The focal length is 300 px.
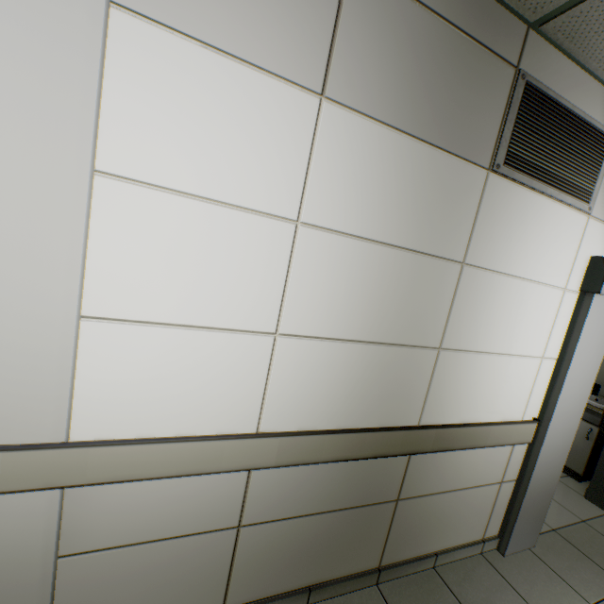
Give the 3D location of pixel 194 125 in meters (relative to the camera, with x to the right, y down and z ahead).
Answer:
(-0.38, -0.63, 1.07)

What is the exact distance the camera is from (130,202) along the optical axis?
41.4 inches

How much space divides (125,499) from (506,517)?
2.75 meters

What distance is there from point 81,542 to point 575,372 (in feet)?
10.1

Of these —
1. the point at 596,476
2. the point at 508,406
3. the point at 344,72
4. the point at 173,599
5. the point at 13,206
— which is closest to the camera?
the point at 13,206

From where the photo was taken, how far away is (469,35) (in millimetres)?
1396

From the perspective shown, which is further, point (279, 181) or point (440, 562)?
point (440, 562)

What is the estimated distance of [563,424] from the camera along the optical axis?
228cm

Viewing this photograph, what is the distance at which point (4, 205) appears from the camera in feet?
2.98

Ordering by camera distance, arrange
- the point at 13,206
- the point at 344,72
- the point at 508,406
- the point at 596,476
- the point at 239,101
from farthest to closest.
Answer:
1. the point at 596,476
2. the point at 508,406
3. the point at 344,72
4. the point at 239,101
5. the point at 13,206

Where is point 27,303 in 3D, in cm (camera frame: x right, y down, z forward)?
(-89, 0, 98)

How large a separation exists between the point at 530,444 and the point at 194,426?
2.48 metres

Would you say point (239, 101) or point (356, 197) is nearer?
point (239, 101)

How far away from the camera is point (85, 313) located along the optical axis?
1070 mm

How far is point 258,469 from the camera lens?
4.63ft

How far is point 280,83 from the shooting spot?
1.15 meters

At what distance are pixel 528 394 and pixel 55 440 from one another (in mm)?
2746

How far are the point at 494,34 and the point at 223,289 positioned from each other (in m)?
1.76

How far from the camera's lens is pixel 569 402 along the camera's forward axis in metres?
2.24

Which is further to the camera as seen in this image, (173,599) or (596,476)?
(596,476)

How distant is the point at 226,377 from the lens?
4.30ft

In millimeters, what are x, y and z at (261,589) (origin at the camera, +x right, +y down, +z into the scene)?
(-218, 1562, 1642)

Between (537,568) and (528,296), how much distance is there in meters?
2.15
